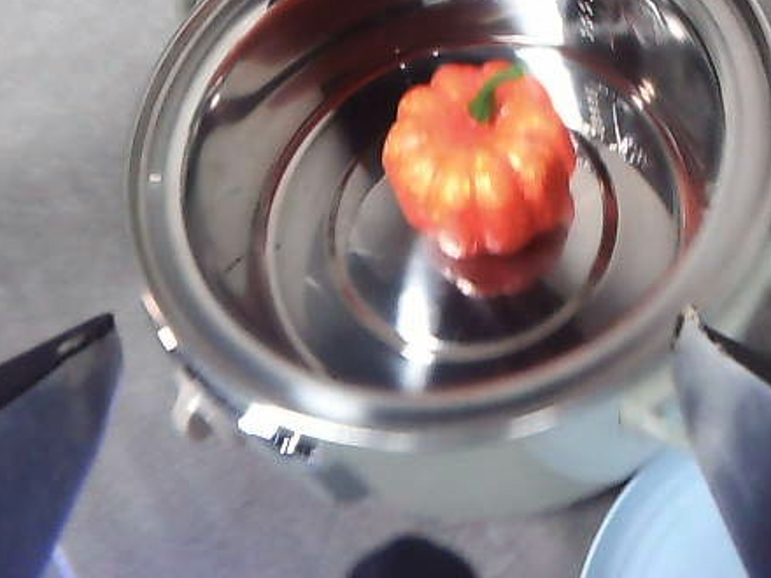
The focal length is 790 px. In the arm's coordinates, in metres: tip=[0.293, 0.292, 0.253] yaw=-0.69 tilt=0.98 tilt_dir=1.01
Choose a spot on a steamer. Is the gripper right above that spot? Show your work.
Steamer: pixel (736, 116)
Spot straight below the gripper: (502, 565)
Gap right in the picture ≈ 0.094 m
Gap up in the picture ≈ 0.112 m
Picture right, in the arm's axes = (cos(yaw), sin(yaw)) = (cos(-0.69), sin(-0.69)) = (0.771, -0.637)
Picture up, in the arm's axes = (-sin(yaw), cos(yaw)) = (0.637, 0.771)
Move = gap right × picture right + gap up × picture up = 0.094 × (0.771, -0.637) + 0.112 × (0.637, 0.771) = (0.144, 0.026) m
New position = tip + move = (0.293, 0.292) + (0.144, 0.026) = (0.437, 0.318) m
Length of the move = √(0.144² + 0.026²) = 0.146 m
Lined up (within 0.02 m)? 0.146 ≥ 0.02, so no
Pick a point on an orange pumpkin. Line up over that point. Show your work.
Orange pumpkin: pixel (477, 160)
Spot straight below the gripper: (502, 565)
Gap right in the picture ≈ 0.006 m (as if seen from straight overhead; perspective puts the point's pixel left of the landing spot)
Gap up in the picture ≈ 0.127 m
Picture right, in the arm's axes = (cos(yaw), sin(yaw)) = (cos(-0.69), sin(-0.69)) = (0.771, -0.637)
Picture up, in the arm's axes = (-sin(yaw), cos(yaw)) = (0.637, 0.771)
Move = gap right × picture right + gap up × picture up = 0.006 × (0.771, -0.637) + 0.127 × (0.637, 0.771) = (0.086, 0.094) m
New position = tip + move = (0.293, 0.292) + (0.086, 0.094) = (0.379, 0.386) m
Length of the move = √(0.086² + 0.094²) = 0.127 m
Lined up to begin with (within 0.02 m)? 0.127 ≥ 0.02, so no
